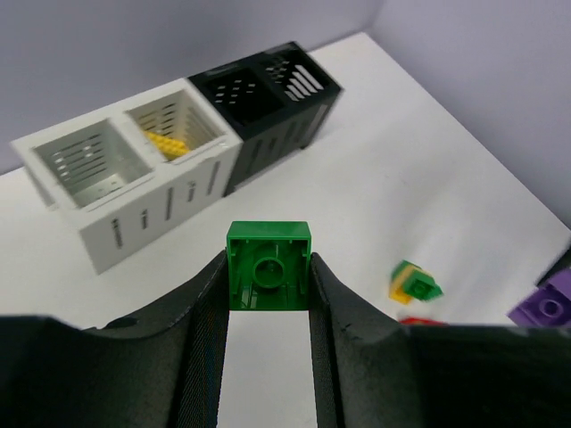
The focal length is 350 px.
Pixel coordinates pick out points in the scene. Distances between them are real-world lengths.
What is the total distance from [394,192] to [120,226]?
44.8cm

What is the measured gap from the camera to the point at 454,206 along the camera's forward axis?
64.4cm

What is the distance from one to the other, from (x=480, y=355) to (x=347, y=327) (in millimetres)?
40

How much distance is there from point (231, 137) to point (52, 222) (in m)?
0.239

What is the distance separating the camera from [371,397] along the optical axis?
0.051 metres

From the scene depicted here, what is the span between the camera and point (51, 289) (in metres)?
0.381

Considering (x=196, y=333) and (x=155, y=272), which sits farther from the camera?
(x=155, y=272)

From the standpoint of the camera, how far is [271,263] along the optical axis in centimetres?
13.5

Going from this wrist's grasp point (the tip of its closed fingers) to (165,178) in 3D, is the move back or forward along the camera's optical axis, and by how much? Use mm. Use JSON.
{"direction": "forward", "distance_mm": 192}

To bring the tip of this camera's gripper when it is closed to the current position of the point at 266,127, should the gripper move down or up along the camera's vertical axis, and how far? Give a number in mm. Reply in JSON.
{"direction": "up", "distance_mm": 122}

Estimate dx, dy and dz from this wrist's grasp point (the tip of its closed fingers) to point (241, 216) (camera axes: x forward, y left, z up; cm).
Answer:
(34.6, 5.5, 1.8)

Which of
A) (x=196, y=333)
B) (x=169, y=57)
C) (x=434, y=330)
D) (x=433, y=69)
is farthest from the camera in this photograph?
(x=433, y=69)

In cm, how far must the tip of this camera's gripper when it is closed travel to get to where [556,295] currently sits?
26.0

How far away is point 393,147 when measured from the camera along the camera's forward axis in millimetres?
664

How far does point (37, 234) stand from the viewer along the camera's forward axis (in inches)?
15.79

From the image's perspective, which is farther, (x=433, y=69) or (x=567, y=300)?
(x=433, y=69)

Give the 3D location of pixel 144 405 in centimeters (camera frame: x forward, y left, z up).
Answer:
(6.1, 2.5, -3.4)

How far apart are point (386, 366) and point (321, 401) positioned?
56mm

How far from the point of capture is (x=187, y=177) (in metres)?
0.365

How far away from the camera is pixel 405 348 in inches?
1.47

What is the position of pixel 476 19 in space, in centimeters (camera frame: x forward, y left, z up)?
(68.7, -38.3, 39.2)

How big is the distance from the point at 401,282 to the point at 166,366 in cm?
47.3

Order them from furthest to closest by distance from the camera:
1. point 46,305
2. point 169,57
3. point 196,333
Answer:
point 169,57 > point 46,305 > point 196,333

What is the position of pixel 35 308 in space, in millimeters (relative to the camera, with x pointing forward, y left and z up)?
(368, 265, -99)

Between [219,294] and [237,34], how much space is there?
20.30 inches

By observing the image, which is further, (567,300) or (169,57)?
(169,57)

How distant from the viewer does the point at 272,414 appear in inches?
15.52
